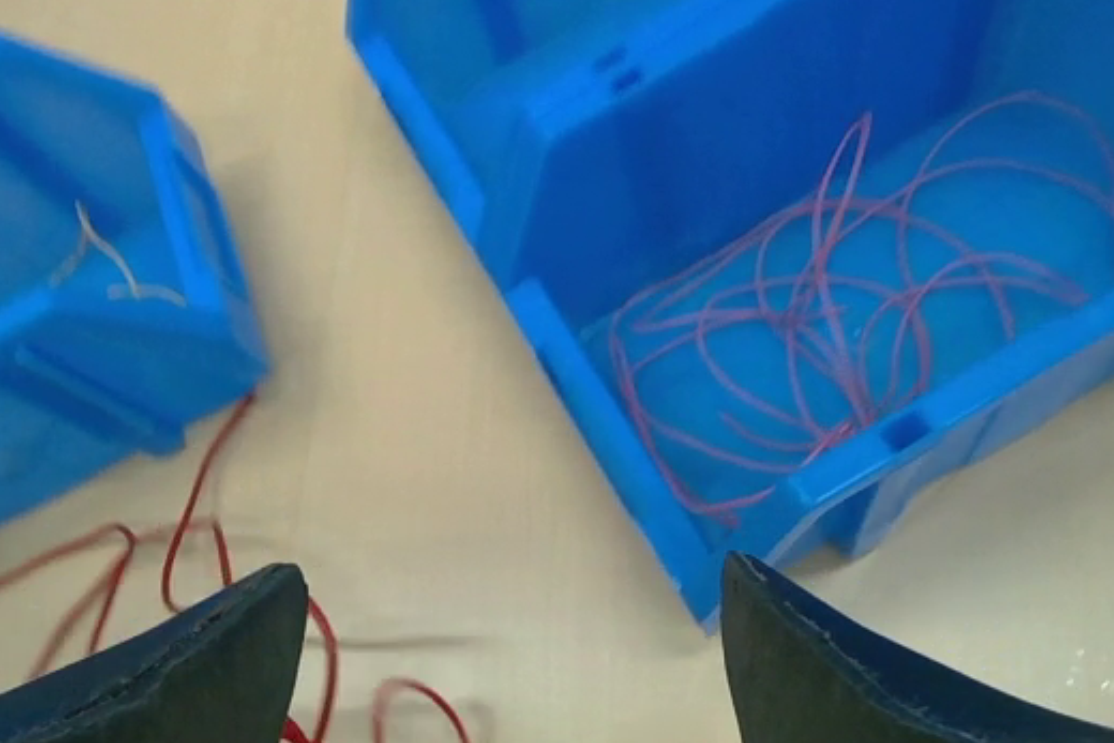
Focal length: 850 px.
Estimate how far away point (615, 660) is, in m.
0.312
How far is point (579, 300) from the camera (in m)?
0.335
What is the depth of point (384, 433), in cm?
36.7
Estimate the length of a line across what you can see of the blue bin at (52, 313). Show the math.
Physical size: about 19.0 cm
Opposite edges: (58, 56), (58, 493)
Apparent size = 493 - 56 = 437 px
